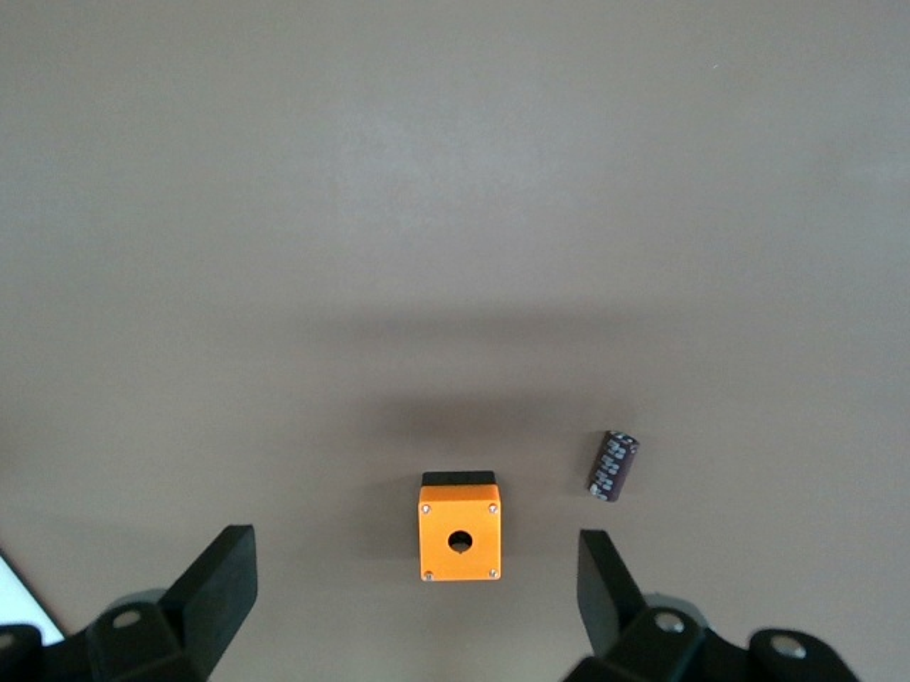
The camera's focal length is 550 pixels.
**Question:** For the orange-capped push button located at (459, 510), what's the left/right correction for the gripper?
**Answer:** 1.5 cm to the right

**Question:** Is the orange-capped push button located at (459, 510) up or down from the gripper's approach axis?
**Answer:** down

